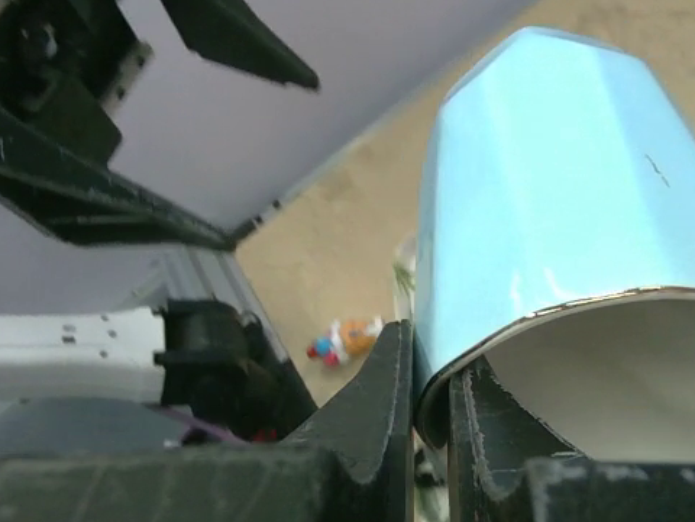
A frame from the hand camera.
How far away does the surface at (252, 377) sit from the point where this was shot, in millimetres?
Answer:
570mm from the camera.
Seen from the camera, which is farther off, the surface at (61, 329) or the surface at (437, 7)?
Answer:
Farther: the surface at (437, 7)
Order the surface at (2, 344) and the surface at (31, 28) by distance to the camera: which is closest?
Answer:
It looks like the surface at (31, 28) is nearer.
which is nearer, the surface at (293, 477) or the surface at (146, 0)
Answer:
The closer one is the surface at (293, 477).
